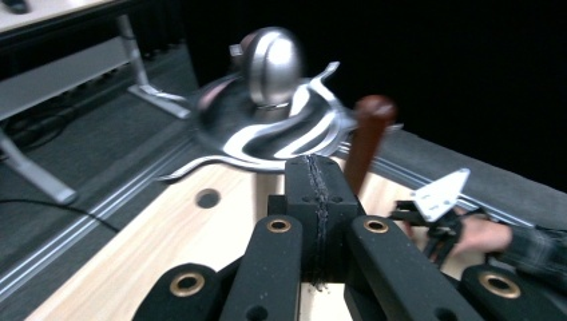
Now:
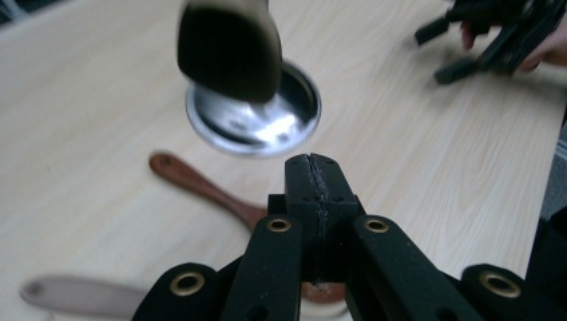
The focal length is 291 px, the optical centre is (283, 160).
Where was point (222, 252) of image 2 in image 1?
out of view
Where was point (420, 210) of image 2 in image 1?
out of view
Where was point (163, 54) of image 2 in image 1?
hidden
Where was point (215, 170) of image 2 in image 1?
out of view
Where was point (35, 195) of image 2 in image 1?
out of view
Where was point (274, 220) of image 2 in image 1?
on the gripper
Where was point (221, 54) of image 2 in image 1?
out of view
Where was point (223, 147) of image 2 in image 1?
out of view
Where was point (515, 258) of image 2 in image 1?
out of view
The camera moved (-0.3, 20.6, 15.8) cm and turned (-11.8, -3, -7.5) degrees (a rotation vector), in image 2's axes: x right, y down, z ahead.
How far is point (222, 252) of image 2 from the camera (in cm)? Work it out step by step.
Same point in image 1: out of view, so can't triangulate
Depth ~ 23.9 cm
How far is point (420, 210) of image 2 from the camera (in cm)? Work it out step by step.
Same point in image 1: out of view, so can't triangulate
Depth ~ 27.9 cm
